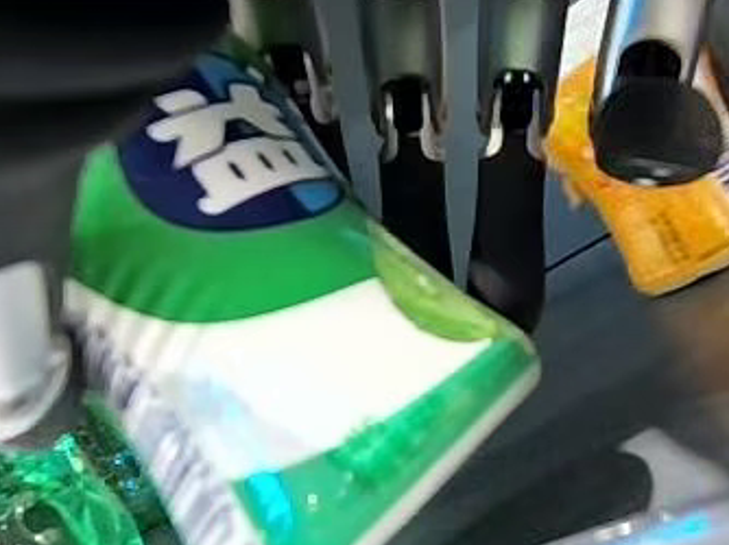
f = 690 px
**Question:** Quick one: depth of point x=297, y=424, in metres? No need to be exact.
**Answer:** About 0.08 m.

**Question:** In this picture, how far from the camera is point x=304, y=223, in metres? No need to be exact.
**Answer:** Depth: 0.09 m.

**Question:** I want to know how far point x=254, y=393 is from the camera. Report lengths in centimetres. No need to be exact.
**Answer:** Depth: 8 cm.

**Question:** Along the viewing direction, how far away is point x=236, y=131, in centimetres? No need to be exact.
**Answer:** Maybe 9 cm.

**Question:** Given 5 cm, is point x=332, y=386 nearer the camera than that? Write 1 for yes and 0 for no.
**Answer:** 0

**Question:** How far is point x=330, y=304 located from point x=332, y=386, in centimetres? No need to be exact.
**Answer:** It's about 1 cm.

